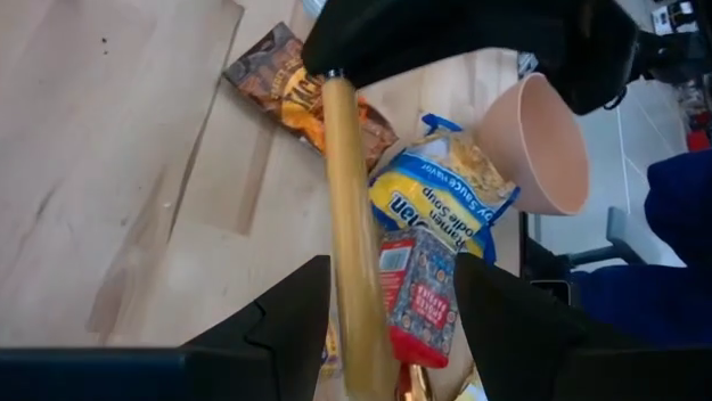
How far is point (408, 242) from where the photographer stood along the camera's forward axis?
26.5 centimetres

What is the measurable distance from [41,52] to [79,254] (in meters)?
0.101

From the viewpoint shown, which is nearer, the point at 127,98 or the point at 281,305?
the point at 281,305

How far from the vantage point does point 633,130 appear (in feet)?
9.419

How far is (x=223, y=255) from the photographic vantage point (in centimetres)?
21.8

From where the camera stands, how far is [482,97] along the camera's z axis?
1.445 ft

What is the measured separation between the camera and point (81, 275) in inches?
6.89

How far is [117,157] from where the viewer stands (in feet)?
0.636

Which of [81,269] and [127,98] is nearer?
[81,269]

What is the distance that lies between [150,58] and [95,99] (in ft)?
0.132

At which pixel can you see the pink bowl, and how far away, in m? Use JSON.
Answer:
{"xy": [546, 145], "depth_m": 0.424}

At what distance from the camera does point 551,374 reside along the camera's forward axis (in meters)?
0.061

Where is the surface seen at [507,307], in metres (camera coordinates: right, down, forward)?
(0.031, 0.022, 0.075)

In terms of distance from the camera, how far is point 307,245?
0.254 meters

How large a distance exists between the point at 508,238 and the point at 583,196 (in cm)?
9.0

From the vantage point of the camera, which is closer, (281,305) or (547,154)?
(281,305)

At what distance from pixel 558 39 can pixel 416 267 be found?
0.555 ft

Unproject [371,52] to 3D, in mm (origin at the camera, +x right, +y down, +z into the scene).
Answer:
(5, -47, 118)
